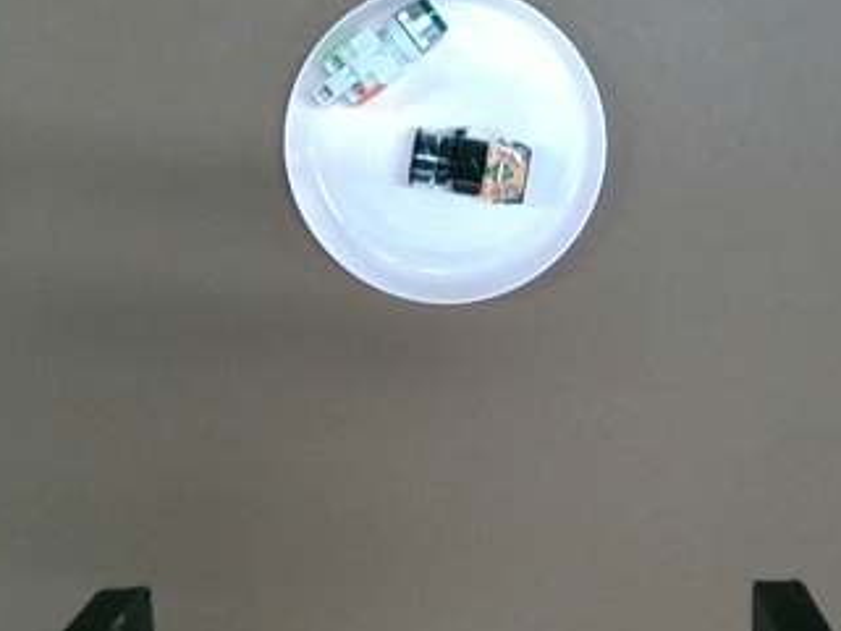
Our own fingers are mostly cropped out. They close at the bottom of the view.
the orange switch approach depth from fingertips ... 0.42 meters
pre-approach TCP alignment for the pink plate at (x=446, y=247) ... 0.03 meters left and 0.00 meters up
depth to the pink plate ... 0.60 meters
